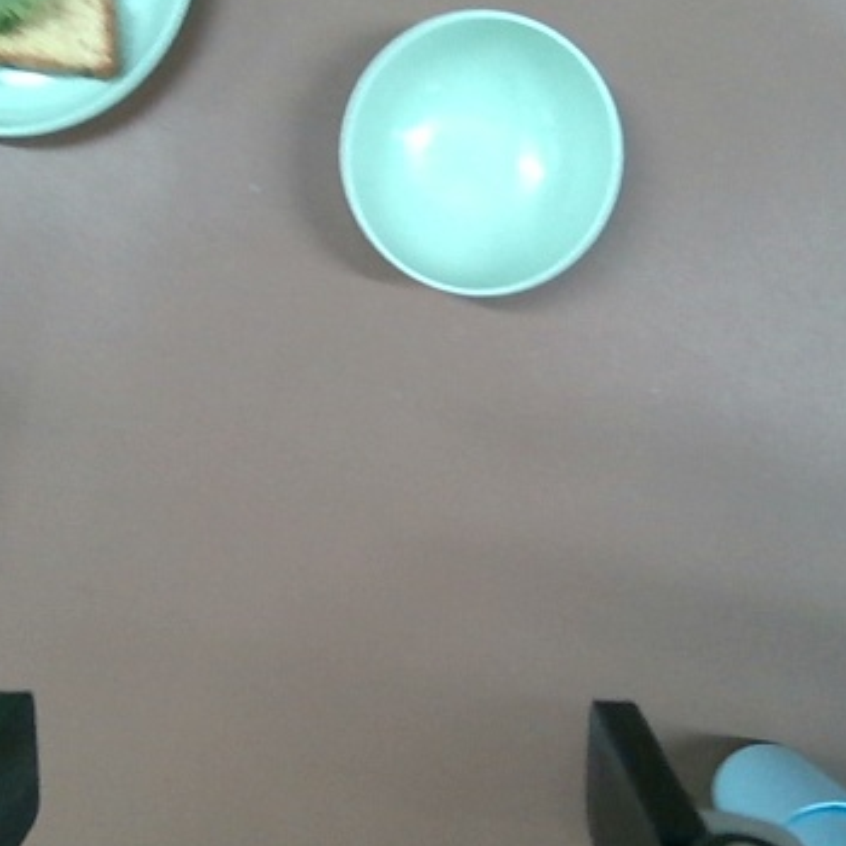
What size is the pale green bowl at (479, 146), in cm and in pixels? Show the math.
Real span ~ 13.5 cm
Edges: (482, 10), (482, 293)
Span in the image = 293 - 10 = 283 px
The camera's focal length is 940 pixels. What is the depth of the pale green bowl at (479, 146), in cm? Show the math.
Depth = focal length * real span / span in the image = 940 * 13.5 / 283 = 44.8 cm
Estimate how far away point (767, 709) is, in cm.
55.0
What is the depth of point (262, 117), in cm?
49.9
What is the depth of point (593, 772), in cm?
14.6
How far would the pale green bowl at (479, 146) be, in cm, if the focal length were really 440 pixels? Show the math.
Depth = focal length * real span / span in the image = 440 * 13.5 / 283 = 21.0 cm
